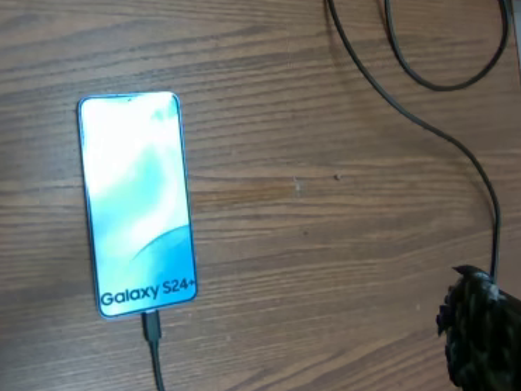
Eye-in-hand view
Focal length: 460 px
Can I get the width of the phone at <129, 123>, in cm? A rough figure will do.

7

How long is it, the phone at <129, 123>, in cm? A rough figure will do.

16

What depth does the camera see the phone at <129, 123> at, in cm? A rough figure will do.

34

